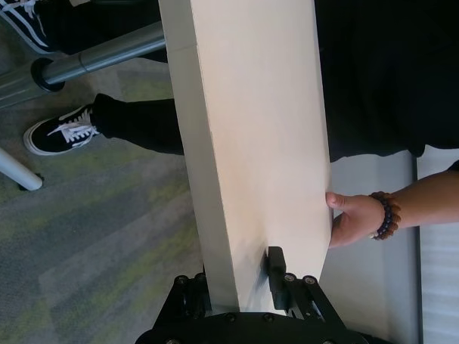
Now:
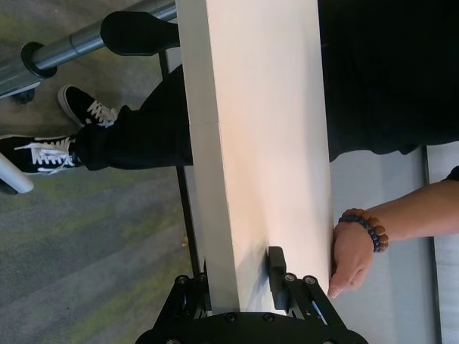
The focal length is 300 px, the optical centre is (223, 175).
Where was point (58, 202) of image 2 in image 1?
[97, 172]
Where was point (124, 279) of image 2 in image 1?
[153, 236]
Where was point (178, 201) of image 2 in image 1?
hidden
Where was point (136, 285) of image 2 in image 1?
[163, 241]
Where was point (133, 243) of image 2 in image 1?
[158, 206]
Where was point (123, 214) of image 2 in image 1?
[148, 181]
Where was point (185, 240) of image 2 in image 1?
hidden
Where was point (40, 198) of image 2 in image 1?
[83, 170]
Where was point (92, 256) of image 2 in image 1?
[127, 218]
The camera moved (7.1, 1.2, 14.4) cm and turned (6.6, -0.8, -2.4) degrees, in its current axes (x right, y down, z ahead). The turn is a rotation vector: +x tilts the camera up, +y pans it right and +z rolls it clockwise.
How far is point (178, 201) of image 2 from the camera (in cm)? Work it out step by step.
In image 1: hidden, so can't triangulate
Depth by eye ~ 140.6 cm
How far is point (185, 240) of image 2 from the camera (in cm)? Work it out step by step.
In image 1: hidden, so can't triangulate
Depth by eye ~ 143.6 cm
